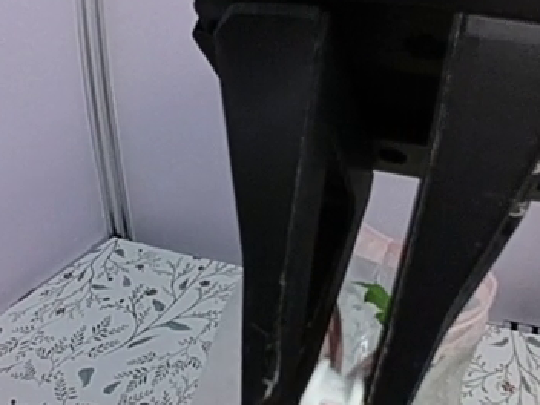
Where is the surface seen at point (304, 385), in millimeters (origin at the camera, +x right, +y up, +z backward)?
(6, -32, -88)

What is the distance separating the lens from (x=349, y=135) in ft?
0.33

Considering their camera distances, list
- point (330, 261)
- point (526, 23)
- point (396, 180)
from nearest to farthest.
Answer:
1. point (526, 23)
2. point (330, 261)
3. point (396, 180)

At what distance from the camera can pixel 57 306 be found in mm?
658

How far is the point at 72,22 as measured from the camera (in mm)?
727

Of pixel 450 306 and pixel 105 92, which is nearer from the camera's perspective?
pixel 450 306

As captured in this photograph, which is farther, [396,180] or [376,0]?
[396,180]

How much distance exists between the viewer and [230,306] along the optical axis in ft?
2.14

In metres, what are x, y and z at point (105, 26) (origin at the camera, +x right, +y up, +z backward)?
(-0.254, 0.274, -0.755)

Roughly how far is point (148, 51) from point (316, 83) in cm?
71.2

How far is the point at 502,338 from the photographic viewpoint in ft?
1.85

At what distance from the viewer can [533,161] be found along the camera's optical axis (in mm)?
72

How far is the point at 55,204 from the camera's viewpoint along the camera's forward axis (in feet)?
2.48

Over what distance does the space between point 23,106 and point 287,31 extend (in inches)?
27.13

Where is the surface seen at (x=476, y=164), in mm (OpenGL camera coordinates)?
(31, 6, -74)

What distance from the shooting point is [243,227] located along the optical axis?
8.9 centimetres

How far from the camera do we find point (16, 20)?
63.1 centimetres

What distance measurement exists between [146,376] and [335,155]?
1.656 ft

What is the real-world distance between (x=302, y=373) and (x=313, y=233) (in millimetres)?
25

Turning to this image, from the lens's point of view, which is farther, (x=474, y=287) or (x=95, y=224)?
(x=95, y=224)

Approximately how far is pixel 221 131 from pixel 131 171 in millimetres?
192

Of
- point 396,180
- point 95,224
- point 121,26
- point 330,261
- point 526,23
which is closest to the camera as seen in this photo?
point 526,23
